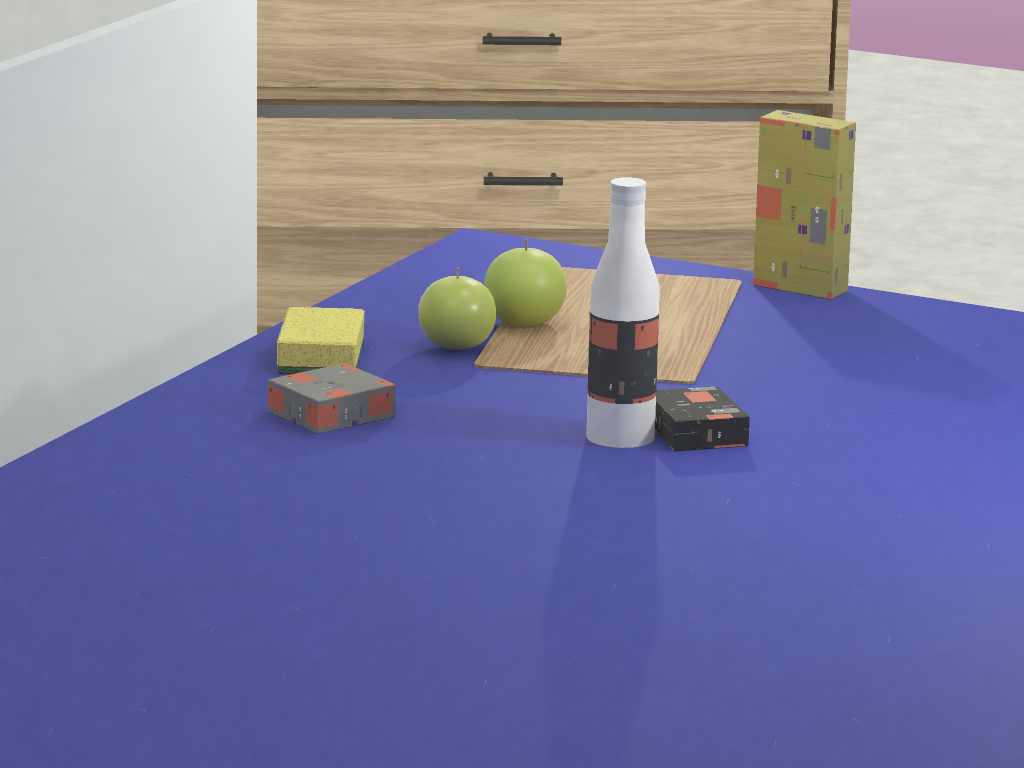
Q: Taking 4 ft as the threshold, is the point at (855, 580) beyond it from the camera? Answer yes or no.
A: yes
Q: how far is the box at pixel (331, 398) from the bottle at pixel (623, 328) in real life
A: about 0.9 ft
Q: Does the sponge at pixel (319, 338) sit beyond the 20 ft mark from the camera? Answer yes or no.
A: no
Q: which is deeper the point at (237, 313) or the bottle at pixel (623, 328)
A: the point at (237, 313)
